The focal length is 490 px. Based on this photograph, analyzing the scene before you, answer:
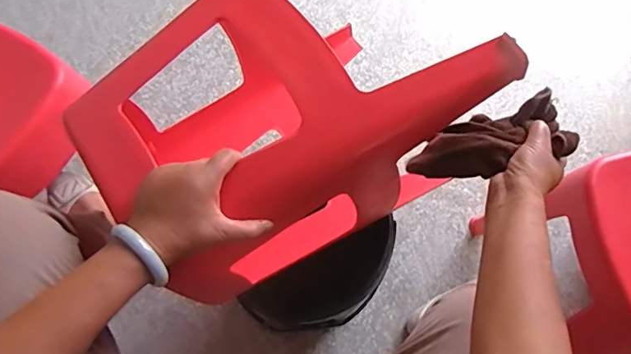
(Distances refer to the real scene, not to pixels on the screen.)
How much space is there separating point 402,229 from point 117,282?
31.91 inches

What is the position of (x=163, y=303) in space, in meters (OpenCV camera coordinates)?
(-0.328, 0.276, 1.134)

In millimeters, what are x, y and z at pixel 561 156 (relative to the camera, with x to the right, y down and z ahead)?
(286, -24, 546)

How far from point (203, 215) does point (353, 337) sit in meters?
0.690

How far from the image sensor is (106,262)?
471mm

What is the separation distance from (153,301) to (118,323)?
7.7 cm

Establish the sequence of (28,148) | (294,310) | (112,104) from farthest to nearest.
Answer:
(294,310) > (28,148) > (112,104)

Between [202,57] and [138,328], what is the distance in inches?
28.13

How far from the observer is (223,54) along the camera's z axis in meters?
1.393

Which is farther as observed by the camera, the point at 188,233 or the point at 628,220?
the point at 628,220

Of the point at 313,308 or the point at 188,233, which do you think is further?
the point at 313,308

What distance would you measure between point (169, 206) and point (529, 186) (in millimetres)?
371

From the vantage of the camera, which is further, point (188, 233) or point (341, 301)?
point (341, 301)

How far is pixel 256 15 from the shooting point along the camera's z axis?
0.595 meters

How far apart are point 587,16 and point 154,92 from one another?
1296 mm

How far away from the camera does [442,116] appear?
21.58 inches

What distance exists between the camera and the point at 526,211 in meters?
0.481

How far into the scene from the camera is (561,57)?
1.379 metres

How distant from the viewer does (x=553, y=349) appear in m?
0.380

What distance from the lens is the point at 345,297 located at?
32.92 inches

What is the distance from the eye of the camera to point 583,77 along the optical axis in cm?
133.8

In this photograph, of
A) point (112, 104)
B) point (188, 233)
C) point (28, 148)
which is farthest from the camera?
point (28, 148)

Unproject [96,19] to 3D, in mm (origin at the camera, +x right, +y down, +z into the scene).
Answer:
(-625, -456, 1454)
